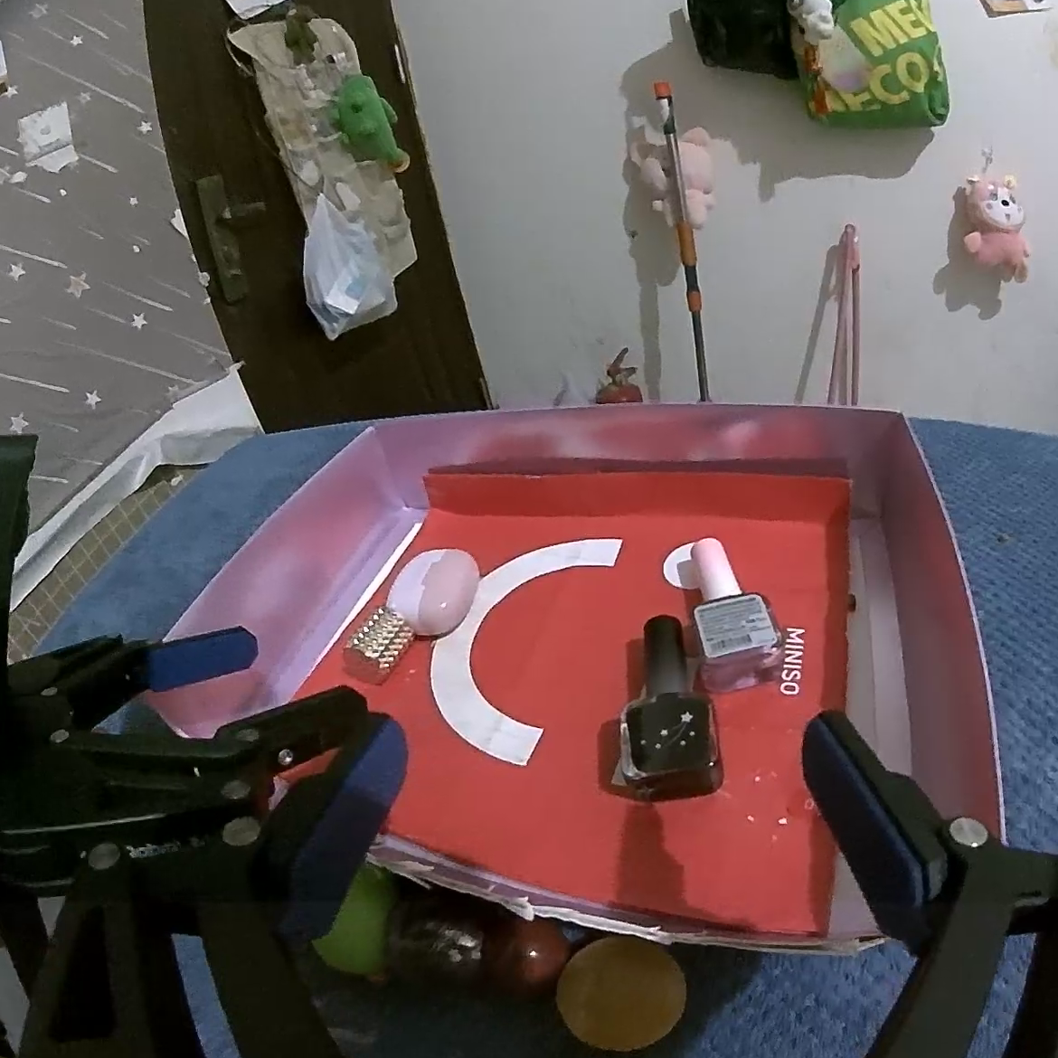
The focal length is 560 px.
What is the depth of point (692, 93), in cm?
90.9
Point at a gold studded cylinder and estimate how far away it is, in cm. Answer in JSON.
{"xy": [382, 639], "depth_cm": 24.8}
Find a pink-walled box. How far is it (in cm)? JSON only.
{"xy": [919, 700], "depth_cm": 18.0}
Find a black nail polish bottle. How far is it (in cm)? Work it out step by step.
Location: (668, 729)
Opposite edges: (622, 715), (709, 700)
Span in pixels = √((709 - 622)² + (715 - 700)²) = 88 px
Physical span ≈ 3.2 cm
Distance = focal length · physical span / span in pixels = 560 · 3.2 / 88 = 20.4 cm
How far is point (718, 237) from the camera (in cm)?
115.5
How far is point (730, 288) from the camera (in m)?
1.238
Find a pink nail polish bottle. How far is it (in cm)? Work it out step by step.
Location: (738, 635)
Opposite edges: (693, 618), (770, 607)
Span in pixels = √((770 - 693)² + (618 - 607)²) = 78 px
Physical span ≈ 3.2 cm
Distance = focal length · physical span / span in pixels = 560 · 3.2 / 78 = 23.0 cm
